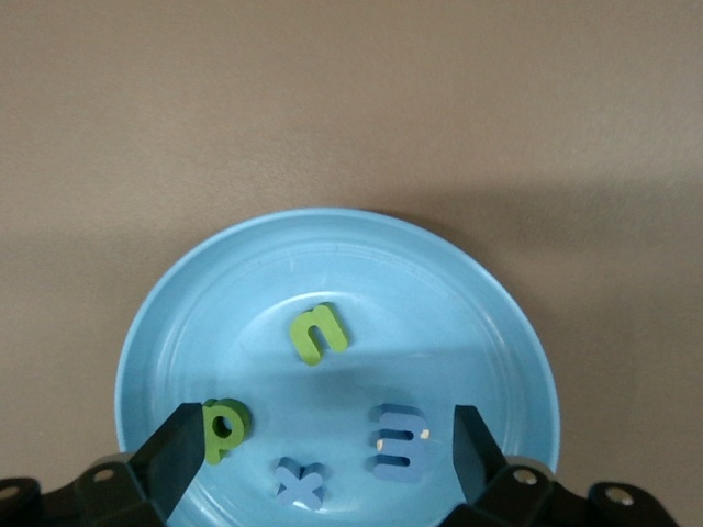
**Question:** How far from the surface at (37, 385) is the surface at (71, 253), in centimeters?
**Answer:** 7.9

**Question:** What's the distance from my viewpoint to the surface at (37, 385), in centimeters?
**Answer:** 23.0

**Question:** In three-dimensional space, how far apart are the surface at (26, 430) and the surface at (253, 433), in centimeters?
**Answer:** 13.2

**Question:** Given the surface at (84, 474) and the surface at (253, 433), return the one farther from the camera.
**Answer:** surface at (253, 433)

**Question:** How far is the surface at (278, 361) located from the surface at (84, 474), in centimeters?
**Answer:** 10.9

